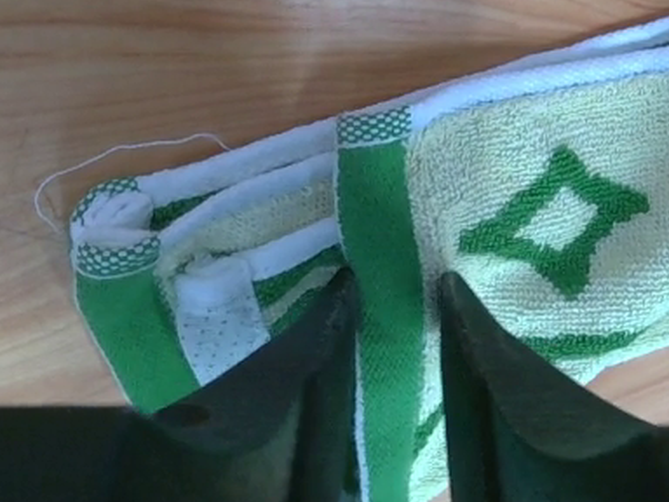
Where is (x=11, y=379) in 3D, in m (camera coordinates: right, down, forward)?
(-0.072, 0.028, 0.162)

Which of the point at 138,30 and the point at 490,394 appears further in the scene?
the point at 138,30

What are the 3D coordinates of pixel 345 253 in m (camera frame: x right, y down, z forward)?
(0.003, 0.000, 0.136)

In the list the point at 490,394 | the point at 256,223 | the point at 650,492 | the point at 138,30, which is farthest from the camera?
the point at 256,223

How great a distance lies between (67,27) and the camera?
0.107 m

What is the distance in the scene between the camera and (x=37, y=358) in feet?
0.525

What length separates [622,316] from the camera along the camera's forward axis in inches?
6.31

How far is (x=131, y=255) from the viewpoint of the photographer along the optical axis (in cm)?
12.3

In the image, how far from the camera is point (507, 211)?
0.468 feet

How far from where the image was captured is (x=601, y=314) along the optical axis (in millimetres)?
159

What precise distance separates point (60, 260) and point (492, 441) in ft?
0.346

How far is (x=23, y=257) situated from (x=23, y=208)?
13 millimetres

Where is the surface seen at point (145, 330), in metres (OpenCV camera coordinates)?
(-0.036, 0.015, 0.137)

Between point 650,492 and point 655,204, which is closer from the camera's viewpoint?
point 650,492

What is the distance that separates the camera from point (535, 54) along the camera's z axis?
0.141 m

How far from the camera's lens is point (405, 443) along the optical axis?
163mm

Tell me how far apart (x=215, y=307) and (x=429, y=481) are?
87 millimetres

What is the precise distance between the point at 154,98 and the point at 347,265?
0.050 meters

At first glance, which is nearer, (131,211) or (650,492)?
(650,492)

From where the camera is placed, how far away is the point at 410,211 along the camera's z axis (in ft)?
0.442

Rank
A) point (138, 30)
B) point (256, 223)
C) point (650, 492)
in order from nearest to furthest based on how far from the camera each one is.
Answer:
1. point (650, 492)
2. point (138, 30)
3. point (256, 223)

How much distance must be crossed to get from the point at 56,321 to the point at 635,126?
0.437 feet

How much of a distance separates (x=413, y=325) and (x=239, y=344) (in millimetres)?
36
